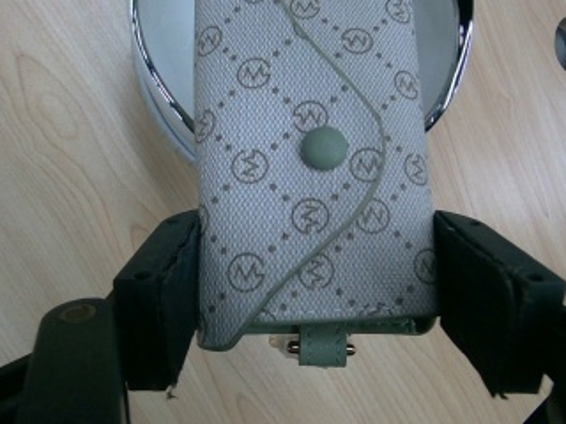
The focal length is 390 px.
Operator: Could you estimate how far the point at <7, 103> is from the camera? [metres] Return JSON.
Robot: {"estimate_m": 0.183}
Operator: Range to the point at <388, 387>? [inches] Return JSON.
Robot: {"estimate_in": 10.4}
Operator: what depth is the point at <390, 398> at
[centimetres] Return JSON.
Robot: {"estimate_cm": 26.5}
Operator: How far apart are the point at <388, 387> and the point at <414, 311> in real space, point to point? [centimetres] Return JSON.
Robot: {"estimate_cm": 21.0}
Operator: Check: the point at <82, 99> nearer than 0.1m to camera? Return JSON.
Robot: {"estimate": false}
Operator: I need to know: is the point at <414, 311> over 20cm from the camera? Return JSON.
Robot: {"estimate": false}
